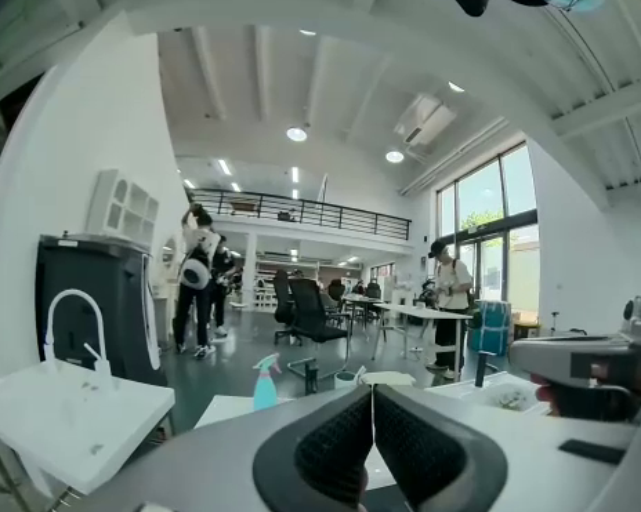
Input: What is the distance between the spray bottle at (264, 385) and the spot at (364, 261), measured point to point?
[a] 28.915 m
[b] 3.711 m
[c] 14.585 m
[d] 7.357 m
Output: d
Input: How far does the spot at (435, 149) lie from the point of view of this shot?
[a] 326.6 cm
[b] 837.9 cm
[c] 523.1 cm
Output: c
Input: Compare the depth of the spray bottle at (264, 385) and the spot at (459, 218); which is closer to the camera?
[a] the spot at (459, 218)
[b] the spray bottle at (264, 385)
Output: b
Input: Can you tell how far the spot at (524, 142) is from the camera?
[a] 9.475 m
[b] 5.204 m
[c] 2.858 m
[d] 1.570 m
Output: c
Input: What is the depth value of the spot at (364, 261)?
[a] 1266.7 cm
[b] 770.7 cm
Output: b
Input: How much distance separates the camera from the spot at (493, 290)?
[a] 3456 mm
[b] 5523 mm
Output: a
